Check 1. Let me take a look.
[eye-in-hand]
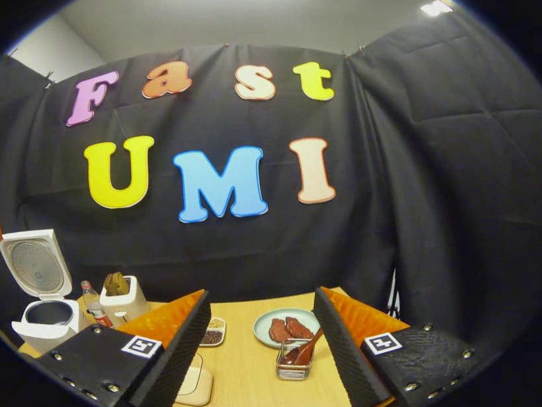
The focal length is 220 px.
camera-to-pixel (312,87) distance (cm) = 83
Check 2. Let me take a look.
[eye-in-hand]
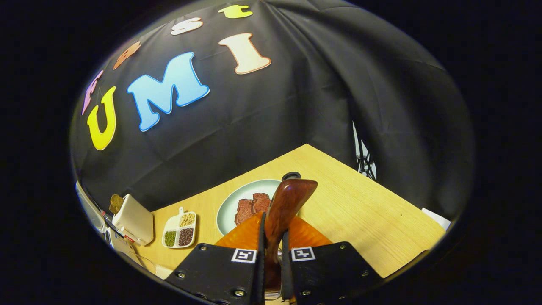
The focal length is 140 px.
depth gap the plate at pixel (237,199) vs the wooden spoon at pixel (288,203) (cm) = 24
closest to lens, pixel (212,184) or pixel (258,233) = pixel (258,233)
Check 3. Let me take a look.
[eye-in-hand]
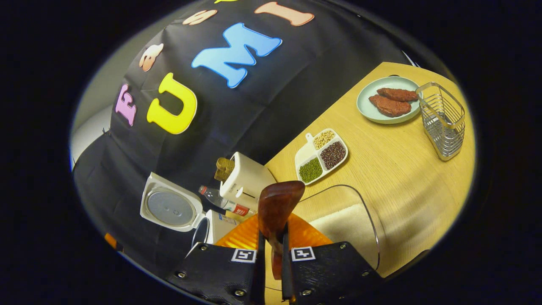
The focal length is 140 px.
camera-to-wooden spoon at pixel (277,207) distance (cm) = 8
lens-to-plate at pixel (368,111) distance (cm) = 28
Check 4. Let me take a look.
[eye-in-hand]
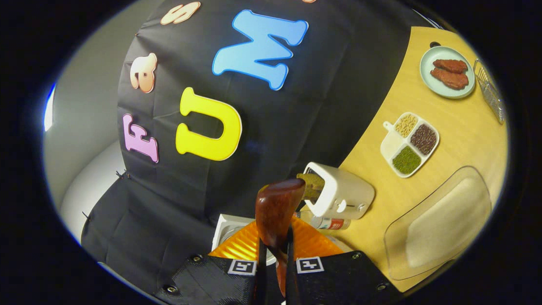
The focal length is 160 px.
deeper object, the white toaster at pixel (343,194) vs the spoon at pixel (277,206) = white toaster
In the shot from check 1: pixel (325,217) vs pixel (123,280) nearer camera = pixel (123,280)
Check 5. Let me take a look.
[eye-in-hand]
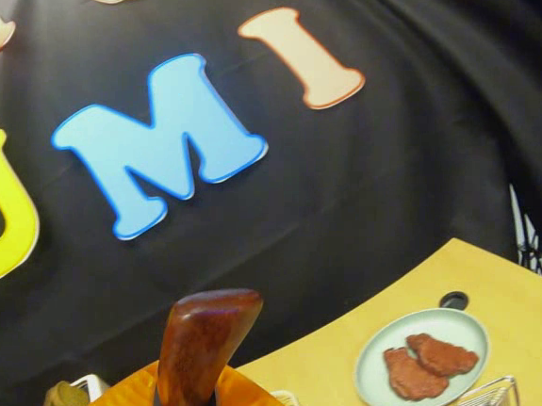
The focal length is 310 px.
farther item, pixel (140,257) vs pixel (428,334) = pixel (140,257)
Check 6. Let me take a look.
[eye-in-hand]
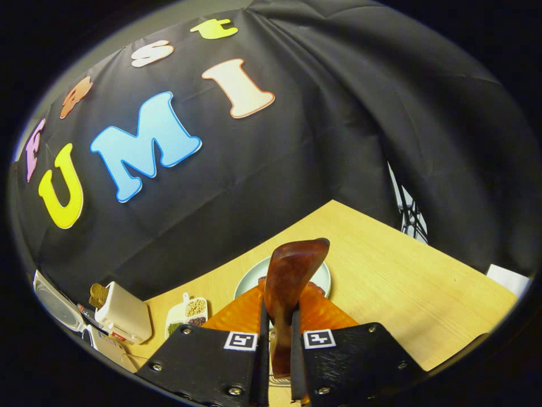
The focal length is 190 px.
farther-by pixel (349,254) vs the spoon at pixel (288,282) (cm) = 23
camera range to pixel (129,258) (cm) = 47
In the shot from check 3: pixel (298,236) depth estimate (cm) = 9
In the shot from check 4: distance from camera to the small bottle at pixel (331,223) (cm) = 39
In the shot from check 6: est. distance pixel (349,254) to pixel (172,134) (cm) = 60
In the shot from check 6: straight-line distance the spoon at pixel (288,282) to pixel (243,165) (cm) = 50
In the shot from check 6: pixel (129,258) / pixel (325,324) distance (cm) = 68
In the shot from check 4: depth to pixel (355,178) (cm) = 37
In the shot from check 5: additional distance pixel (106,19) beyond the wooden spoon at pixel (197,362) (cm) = 40
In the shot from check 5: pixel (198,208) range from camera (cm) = 55
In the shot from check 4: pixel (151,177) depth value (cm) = 78
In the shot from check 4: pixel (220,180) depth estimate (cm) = 72
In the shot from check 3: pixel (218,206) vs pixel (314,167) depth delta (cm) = 6
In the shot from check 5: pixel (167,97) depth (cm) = 53
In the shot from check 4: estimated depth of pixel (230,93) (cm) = 51
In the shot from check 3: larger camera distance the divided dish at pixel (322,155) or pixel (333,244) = divided dish at pixel (322,155)
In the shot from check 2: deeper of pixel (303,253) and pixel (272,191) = pixel (272,191)
